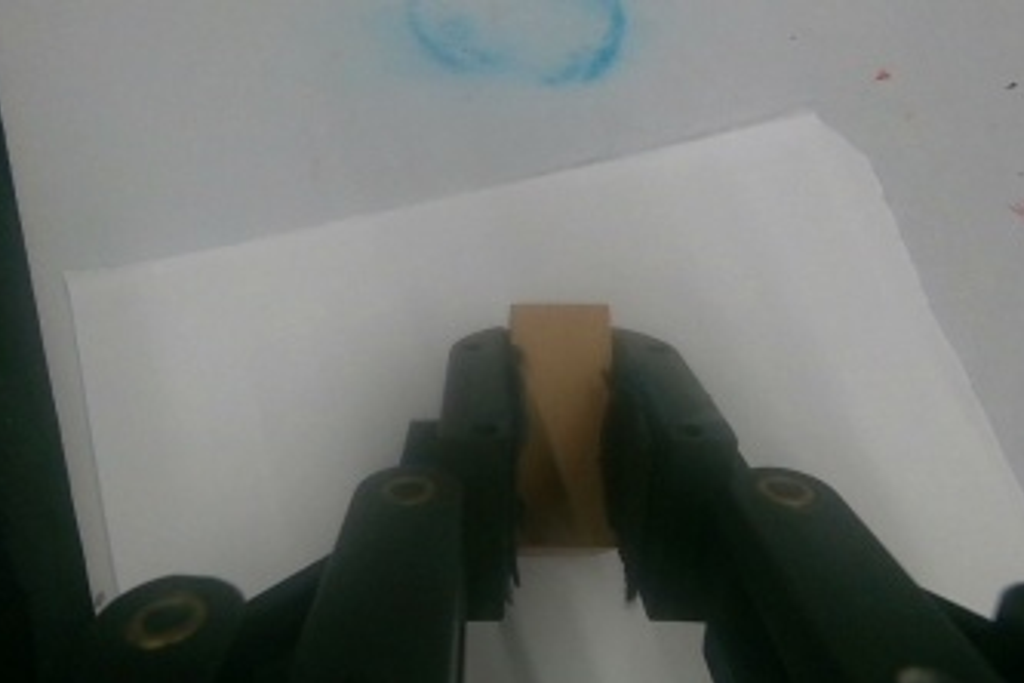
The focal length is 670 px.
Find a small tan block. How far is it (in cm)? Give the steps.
Pixel: (561, 404)
Opposite edges: (561, 306), (561, 546)
Size in pixels = 546 − 306 = 240 px
Real size ≈ 3.5 cm
Distance from the camera = focal length × real size / size in pixels = 670 × 3.5 / 240 = 9.8 cm
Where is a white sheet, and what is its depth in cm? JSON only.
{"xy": [318, 352], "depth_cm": 11.7}
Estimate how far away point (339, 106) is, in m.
0.134
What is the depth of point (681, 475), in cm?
7.6
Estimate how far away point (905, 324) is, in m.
0.131
